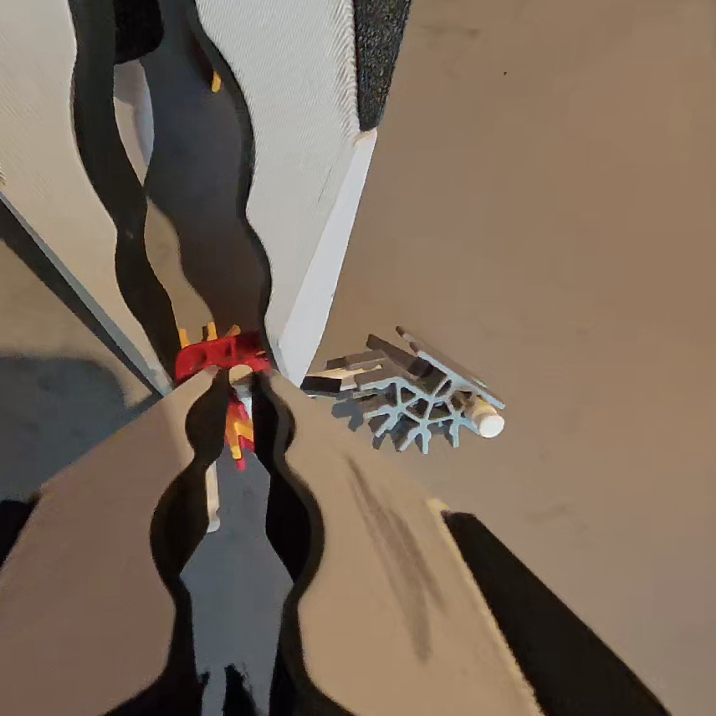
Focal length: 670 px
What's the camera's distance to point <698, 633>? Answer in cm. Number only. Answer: 20.0
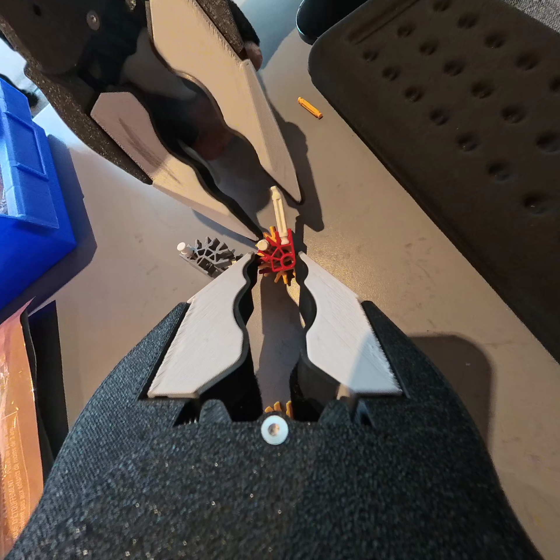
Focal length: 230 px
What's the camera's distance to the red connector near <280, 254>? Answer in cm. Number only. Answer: 14.1
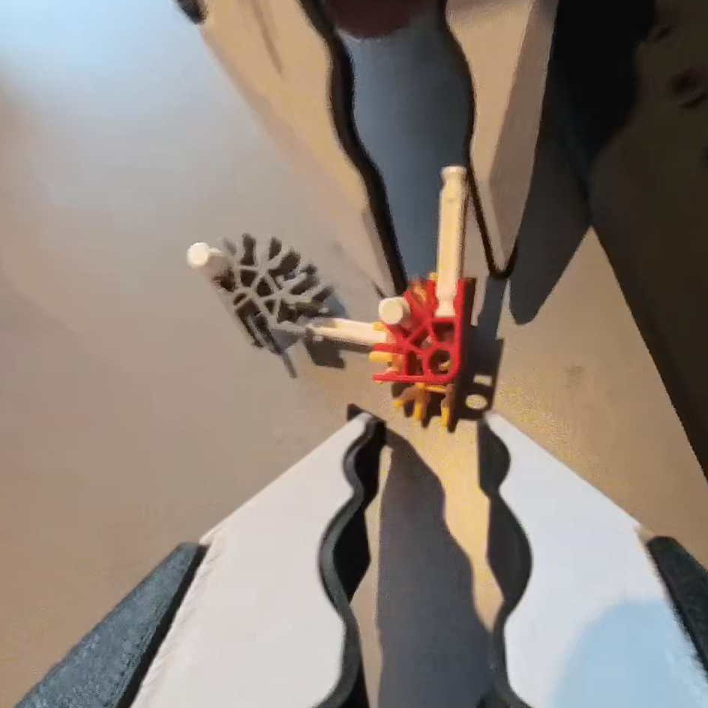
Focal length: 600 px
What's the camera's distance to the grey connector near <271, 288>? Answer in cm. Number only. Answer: 17.0
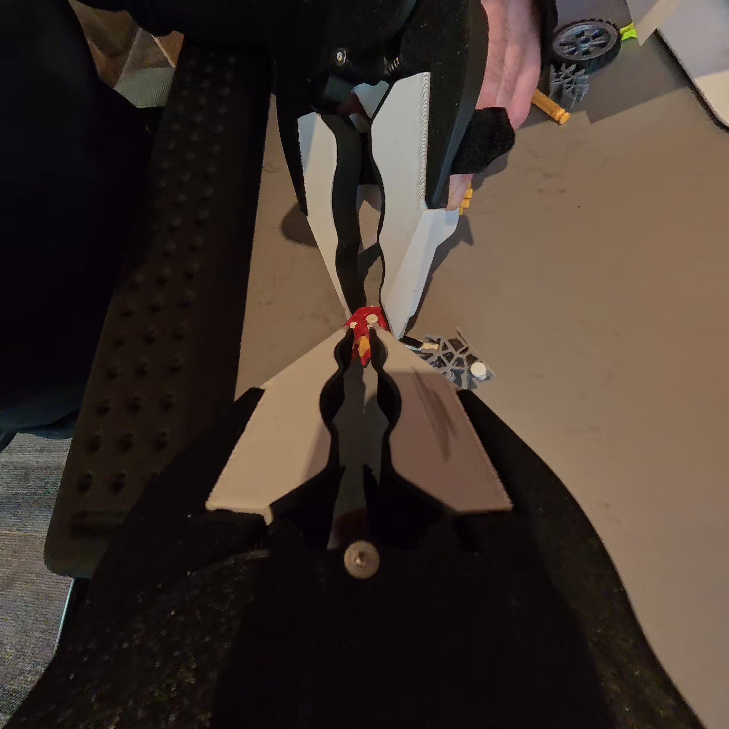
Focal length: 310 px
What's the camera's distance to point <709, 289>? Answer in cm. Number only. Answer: 15.1
